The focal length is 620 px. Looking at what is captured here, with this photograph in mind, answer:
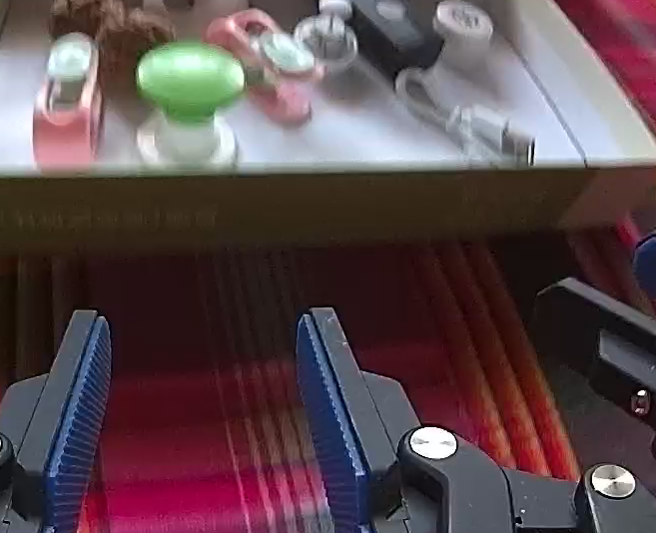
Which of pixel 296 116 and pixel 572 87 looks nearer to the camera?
pixel 296 116

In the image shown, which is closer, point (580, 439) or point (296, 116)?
point (580, 439)

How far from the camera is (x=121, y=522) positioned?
13.1cm

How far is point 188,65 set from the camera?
17.3 cm

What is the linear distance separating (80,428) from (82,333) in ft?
0.072

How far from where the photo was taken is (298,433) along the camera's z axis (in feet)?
0.510

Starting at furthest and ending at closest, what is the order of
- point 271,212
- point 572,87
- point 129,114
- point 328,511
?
point 572,87 → point 129,114 → point 271,212 → point 328,511

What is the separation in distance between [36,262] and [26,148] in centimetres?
4.5

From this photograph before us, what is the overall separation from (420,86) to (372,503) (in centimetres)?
19.6

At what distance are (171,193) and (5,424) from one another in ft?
0.265

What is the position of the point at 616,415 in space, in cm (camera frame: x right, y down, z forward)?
(9.3, 5.0, 17.8)

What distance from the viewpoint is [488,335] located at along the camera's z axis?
185 millimetres

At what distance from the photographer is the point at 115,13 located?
20.5 cm

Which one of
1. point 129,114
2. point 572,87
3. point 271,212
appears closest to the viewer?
point 271,212

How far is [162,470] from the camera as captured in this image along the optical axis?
14.1 centimetres

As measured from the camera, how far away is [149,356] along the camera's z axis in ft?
0.516

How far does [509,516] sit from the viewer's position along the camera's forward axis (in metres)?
0.072

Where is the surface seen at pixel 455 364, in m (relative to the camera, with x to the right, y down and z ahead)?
(0.038, 0.029, 0.177)

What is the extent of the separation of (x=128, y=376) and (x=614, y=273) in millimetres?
170

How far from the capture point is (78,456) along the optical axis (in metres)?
0.085

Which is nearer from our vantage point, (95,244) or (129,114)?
(95,244)

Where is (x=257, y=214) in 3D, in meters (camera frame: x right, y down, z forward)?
(-0.019, -0.014, 0.166)

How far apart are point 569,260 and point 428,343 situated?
2.74 inches
